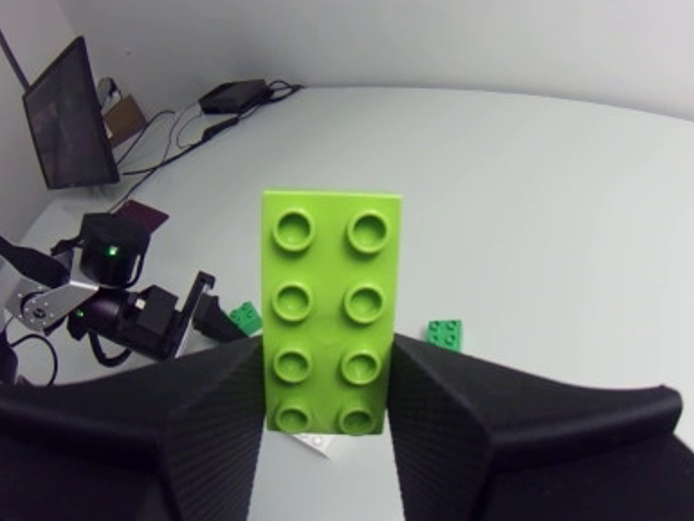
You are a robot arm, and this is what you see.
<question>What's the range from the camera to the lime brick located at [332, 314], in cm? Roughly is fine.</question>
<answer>10 cm, roughly.</answer>
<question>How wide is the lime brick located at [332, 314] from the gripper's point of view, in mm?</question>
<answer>32 mm, roughly.</answer>
